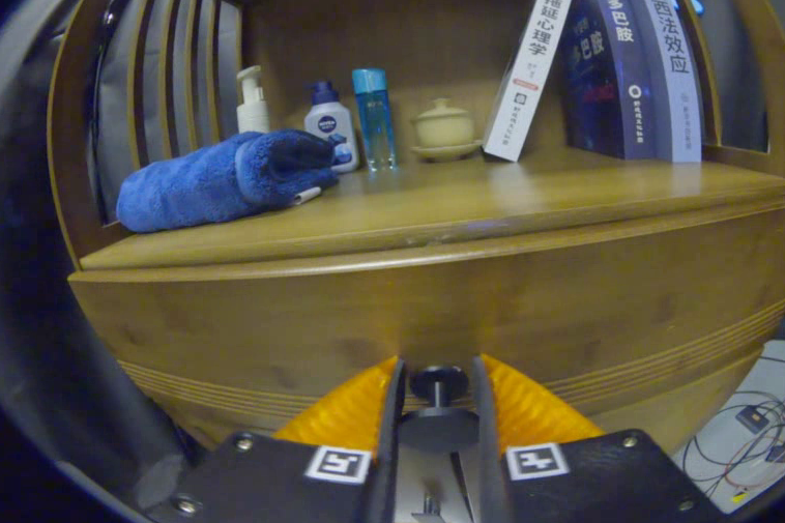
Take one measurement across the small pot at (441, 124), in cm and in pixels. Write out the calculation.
Physical size ≈ 6.6 cm
Edge pixels: (414, 126), (472, 118)
Apparent size = sqrt((472 - 414)^2 + (126 - 118)^2) = 59 px
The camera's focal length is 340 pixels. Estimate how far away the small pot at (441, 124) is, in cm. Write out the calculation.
Distance = focal length * physical size / apparent size = 340 * 6.6 / 59 = 38.0 cm
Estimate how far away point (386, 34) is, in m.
0.408
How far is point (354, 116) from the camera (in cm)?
43.8
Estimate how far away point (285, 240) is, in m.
0.139
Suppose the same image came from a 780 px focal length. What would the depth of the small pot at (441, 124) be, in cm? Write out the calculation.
Distance = focal length * physical size / apparent size = 780 * 6.6 / 59 = 87.3 cm
